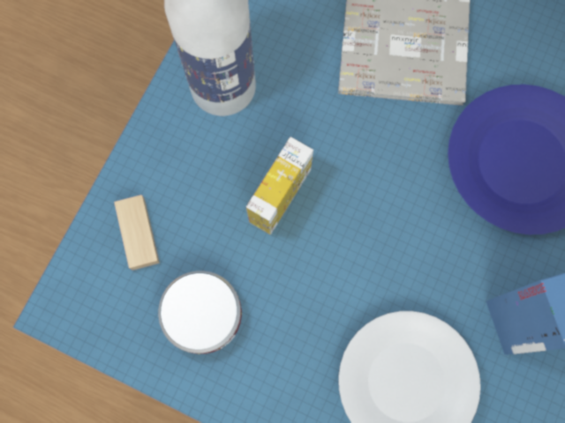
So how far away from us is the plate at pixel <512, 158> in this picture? 80.2 cm
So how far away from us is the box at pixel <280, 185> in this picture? 72.2 cm
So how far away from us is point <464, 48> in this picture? 82.6 cm
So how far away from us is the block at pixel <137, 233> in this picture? 76.9 cm
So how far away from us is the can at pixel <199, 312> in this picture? 73.1 cm
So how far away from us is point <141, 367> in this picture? 75.2 cm
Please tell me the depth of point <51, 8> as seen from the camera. 161.1 cm
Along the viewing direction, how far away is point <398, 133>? 81.3 cm
